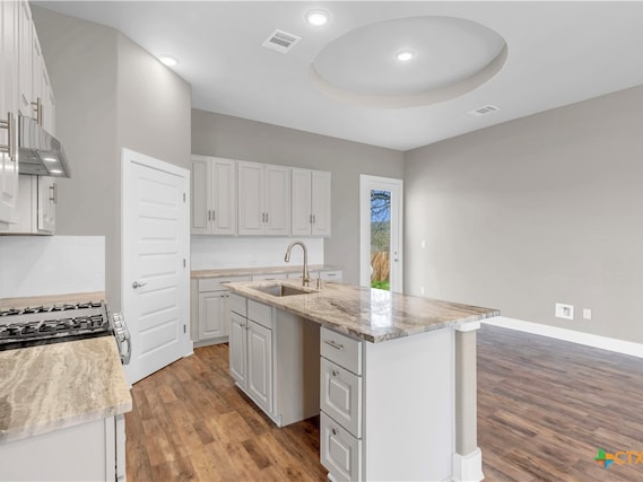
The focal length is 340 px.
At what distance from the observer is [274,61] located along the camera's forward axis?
331cm

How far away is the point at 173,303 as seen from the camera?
3579 mm

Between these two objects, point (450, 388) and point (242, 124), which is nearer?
point (450, 388)

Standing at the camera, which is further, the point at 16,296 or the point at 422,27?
the point at 422,27

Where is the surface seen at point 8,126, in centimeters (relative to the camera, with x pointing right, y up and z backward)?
(-97, 36, -109)

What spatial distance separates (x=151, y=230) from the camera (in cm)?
326

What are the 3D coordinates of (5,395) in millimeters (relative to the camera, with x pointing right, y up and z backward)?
(-876, -429, -973)

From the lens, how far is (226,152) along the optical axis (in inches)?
188

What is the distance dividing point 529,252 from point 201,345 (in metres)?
4.45

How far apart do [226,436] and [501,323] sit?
4.25 meters

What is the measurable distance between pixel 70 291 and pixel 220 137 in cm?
280

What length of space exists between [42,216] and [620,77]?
5.17 m

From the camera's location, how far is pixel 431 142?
19.9ft

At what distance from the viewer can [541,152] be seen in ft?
14.8

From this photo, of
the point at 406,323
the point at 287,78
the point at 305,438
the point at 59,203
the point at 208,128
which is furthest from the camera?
the point at 208,128

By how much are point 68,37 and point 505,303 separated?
5.70 m

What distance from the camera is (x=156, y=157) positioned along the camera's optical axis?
3300 mm

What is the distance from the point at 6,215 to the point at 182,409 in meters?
2.00

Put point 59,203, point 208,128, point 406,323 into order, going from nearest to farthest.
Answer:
point 406,323 < point 59,203 < point 208,128

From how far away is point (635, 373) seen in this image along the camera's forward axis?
326cm

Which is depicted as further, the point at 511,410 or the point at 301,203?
the point at 301,203

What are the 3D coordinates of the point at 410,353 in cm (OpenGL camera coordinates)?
(44, -55, -168)

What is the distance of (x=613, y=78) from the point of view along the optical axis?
353 cm
